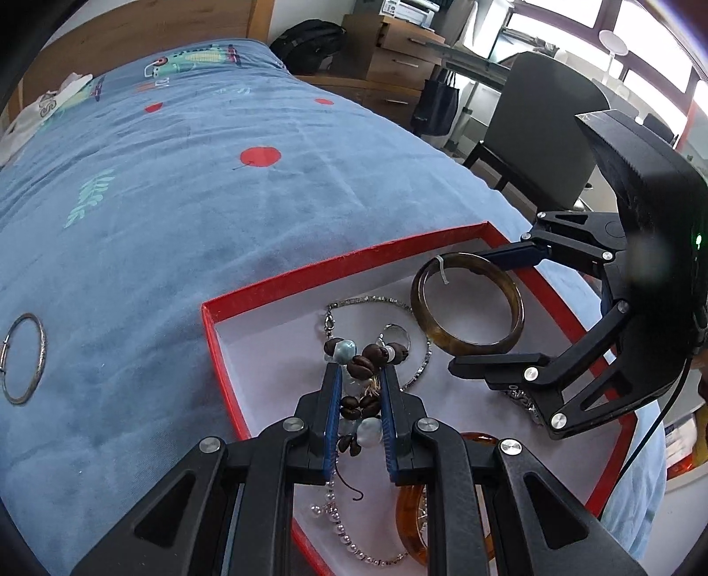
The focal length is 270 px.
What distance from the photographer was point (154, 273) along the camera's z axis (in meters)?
0.136

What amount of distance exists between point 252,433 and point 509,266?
18.4 centimetres

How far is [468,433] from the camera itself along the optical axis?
4.69 inches

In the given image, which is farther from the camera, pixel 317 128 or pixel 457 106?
pixel 457 106

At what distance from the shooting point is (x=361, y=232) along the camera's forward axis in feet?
0.625

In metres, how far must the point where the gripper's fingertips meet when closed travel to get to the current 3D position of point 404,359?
0.027

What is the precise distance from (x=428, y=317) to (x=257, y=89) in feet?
1.924

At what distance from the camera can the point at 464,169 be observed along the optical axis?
364 millimetres

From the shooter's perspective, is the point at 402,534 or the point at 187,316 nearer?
the point at 402,534

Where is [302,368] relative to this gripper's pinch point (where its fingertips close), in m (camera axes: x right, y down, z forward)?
(-0.029, -0.001, 0.002)

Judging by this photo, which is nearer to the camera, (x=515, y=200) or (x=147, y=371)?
(x=147, y=371)

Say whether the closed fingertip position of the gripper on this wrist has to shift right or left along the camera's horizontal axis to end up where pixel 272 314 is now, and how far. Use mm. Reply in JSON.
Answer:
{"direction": "left", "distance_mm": 44}

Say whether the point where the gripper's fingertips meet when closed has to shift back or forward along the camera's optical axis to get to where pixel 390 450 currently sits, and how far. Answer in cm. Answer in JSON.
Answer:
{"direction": "back", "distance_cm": 6.0}

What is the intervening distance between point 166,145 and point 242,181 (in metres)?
0.159

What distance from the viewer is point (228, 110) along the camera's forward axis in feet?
1.024

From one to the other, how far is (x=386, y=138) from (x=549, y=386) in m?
0.365

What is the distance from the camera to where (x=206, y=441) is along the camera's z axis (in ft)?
0.210

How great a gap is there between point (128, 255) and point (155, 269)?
0.112 ft

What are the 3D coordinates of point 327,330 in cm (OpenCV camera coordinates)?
(-1.8, 1.6, 14.7)

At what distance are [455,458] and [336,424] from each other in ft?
0.135

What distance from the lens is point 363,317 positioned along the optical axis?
157 millimetres

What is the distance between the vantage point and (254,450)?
0.068 meters

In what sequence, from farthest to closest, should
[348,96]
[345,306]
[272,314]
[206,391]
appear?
1. [348,96]
2. [345,306]
3. [272,314]
4. [206,391]

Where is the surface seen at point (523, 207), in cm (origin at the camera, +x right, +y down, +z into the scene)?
(90.8, -52.3, 125.4)

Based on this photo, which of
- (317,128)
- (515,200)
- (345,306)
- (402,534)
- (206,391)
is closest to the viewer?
(402,534)

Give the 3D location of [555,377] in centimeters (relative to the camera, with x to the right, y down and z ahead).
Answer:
(8.7, 3.3, 9.5)

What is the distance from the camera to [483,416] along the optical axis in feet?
0.444
